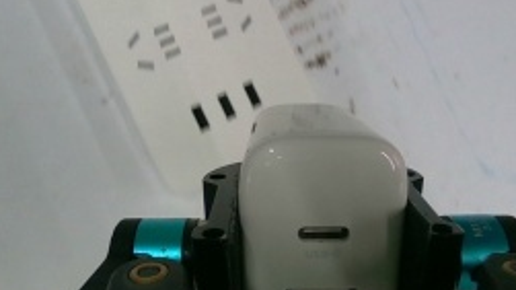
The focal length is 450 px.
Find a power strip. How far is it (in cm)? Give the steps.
Pixel: (175, 9)
Edge pixels: (113, 79), (268, 3)
Size in pixels = √((268 - 113)² + (79 - 3)²) = 173 px
Physical size ≈ 8.5 cm
Depth = focal length × physical size / size in pixels = 450 × 8.5 / 173 = 22.1 cm
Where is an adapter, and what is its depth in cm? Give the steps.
Pixel: (323, 175)
Edge pixels: (243, 244), (399, 244)
Size in pixels = 399 - 243 = 156 px
Physical size ≈ 3.2 cm
Depth = focal length × physical size / size in pixels = 450 × 3.2 / 156 = 9.2 cm
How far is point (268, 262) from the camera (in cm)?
9.2
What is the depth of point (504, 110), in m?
0.268
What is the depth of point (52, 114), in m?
0.233
